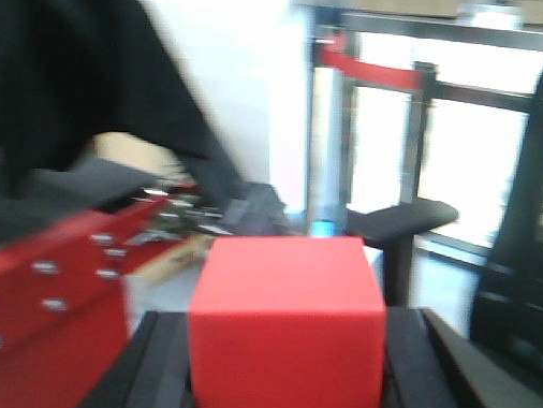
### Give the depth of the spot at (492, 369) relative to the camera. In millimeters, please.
89 millimeters

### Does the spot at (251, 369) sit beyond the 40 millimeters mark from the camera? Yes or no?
yes

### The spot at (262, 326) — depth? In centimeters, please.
8.6 centimeters

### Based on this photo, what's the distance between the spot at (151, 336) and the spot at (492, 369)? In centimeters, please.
6.1 centimeters

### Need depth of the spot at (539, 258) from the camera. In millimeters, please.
869 millimeters

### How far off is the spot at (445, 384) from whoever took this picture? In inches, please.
3.5 inches

